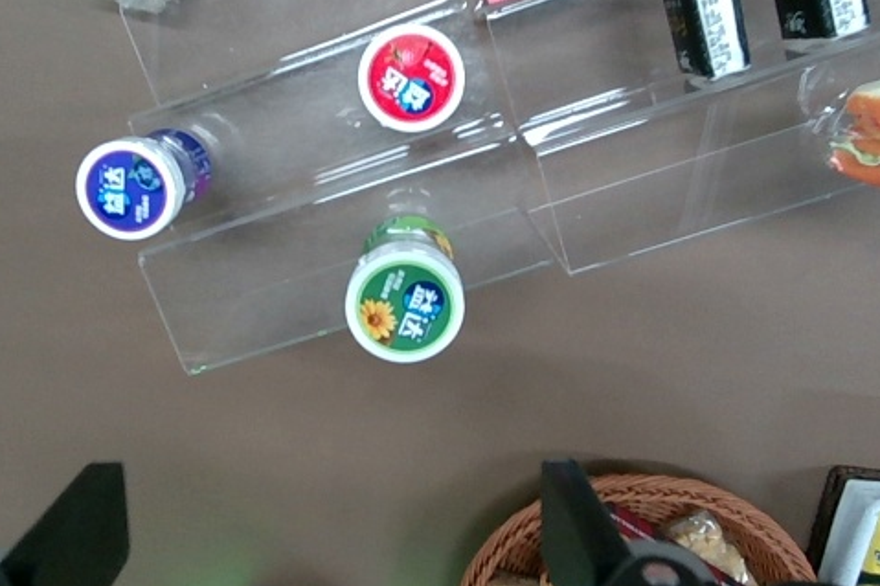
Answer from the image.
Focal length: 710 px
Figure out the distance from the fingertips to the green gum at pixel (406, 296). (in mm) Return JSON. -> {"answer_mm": 171}
